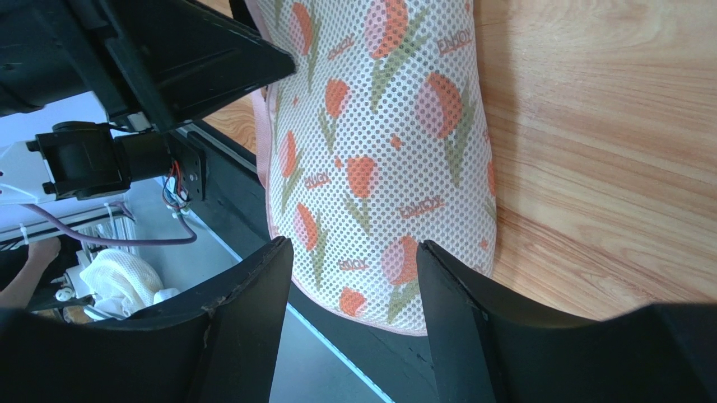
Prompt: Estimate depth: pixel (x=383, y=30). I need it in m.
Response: 0.169

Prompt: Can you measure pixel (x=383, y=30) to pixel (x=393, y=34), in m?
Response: 0.005

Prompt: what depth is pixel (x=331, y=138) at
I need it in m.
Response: 0.197

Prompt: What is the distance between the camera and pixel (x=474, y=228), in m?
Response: 0.189

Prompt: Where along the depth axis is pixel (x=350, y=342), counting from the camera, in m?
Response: 0.336

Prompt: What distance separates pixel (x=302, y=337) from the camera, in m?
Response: 0.399

